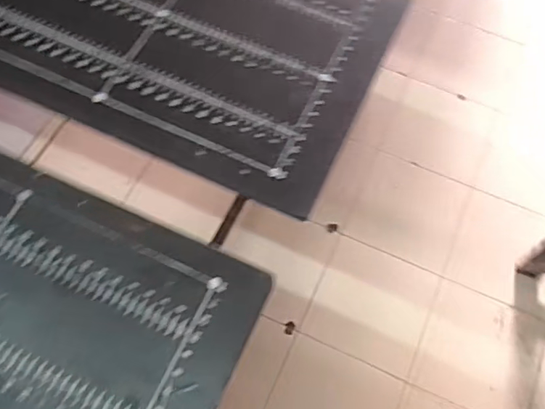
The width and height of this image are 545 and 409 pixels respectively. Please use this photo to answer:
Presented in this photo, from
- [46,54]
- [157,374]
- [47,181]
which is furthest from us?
[46,54]

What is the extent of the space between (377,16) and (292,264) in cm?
87.2

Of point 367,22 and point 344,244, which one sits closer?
point 367,22

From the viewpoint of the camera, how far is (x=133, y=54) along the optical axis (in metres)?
0.738

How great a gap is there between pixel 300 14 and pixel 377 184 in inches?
36.60

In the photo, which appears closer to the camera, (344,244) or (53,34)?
(53,34)

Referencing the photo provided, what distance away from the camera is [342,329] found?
1.478 m

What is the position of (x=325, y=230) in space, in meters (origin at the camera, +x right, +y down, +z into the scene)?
(0.157, 0.077, 1.572)

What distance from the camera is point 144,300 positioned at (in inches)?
23.38

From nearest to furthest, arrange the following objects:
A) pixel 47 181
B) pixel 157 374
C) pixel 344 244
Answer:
pixel 157 374 → pixel 47 181 → pixel 344 244

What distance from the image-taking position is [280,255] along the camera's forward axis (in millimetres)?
1521

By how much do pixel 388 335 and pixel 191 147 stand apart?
99.6 cm

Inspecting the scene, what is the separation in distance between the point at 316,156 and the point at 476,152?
1183 millimetres

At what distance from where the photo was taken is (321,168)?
0.678 m

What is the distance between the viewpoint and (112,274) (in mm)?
605

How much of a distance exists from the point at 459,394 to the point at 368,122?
0.815 m

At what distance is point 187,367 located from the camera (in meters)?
0.562

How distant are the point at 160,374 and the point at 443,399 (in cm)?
104.8

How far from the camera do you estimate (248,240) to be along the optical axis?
4.938 ft

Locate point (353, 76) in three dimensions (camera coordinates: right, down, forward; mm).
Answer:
(111, -175, 729)

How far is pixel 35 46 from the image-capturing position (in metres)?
0.730

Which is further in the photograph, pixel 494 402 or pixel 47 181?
pixel 494 402

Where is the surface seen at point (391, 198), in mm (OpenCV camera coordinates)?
(365, -18, 1627)
